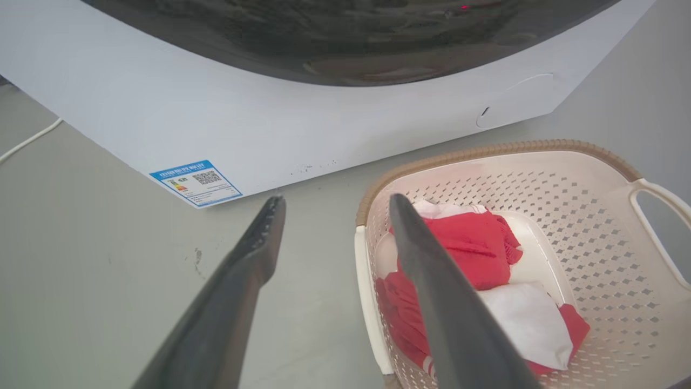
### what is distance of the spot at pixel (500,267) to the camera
299 mm

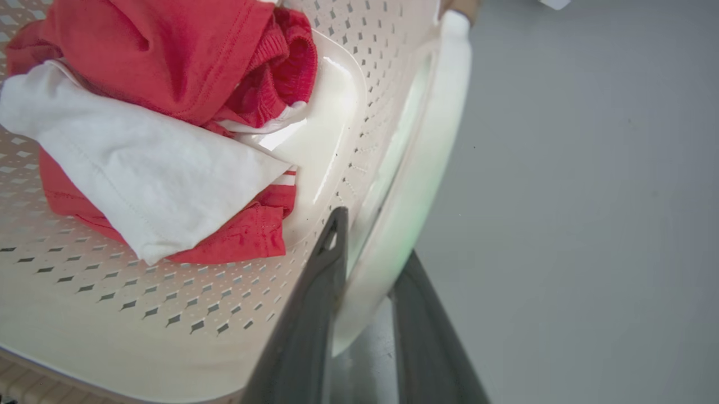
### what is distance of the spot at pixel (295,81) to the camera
226 mm

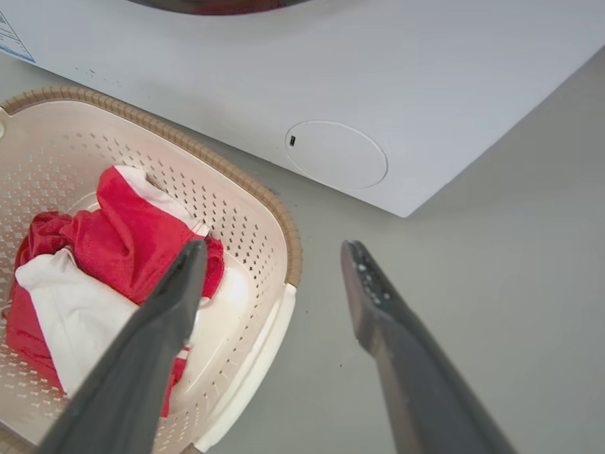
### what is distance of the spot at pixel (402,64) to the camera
267 mm

